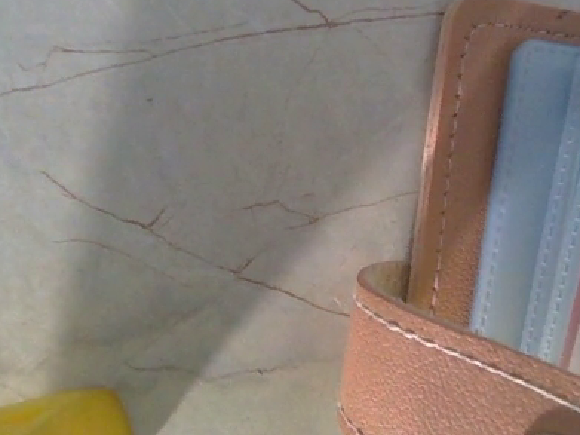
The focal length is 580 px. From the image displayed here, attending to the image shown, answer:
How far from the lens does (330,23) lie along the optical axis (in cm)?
8.2

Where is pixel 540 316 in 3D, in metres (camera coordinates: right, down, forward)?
(0.038, 0.015, 0.085)

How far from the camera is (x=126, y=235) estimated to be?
8.7 centimetres

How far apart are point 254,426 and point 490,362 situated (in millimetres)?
47

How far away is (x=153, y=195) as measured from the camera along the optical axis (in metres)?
0.09

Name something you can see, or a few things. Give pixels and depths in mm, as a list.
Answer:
- marbled table (104, 55): 81 mm

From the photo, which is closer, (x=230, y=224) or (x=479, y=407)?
(x=479, y=407)

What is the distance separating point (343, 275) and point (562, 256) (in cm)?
3.3

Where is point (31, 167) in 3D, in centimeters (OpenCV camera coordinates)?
(-3.6, -0.7, 8.4)

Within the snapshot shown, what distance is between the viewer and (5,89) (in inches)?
3.20

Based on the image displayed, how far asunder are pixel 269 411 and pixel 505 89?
0.06m

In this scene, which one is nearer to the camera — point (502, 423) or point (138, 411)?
point (502, 423)

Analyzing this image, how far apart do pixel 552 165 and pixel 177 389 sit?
0.218ft

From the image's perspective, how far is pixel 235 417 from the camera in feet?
0.31

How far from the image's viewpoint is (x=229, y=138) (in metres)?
0.09

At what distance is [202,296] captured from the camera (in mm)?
90

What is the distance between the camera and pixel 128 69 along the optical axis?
82mm
